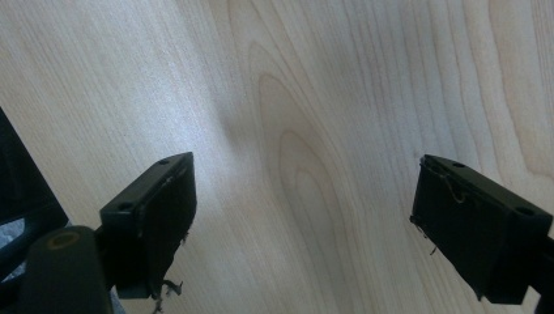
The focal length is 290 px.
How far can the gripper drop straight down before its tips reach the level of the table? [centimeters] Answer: 3.5 centimetres
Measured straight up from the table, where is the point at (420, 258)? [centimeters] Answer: 0.0 centimetres
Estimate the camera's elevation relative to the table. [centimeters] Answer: 14.3 centimetres
